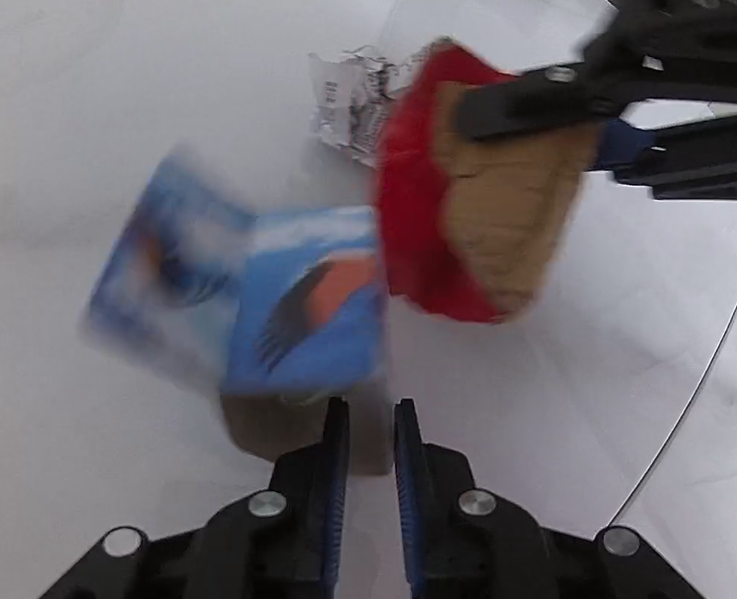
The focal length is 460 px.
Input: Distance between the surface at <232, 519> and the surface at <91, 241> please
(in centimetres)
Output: 12.2 cm
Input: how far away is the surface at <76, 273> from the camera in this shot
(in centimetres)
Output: 13.9 cm
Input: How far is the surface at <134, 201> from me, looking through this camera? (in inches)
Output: 6.2 in
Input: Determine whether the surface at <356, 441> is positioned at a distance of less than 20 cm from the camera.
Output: yes
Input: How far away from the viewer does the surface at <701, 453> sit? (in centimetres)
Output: 18.3 cm
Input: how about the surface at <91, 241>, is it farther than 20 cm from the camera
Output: no
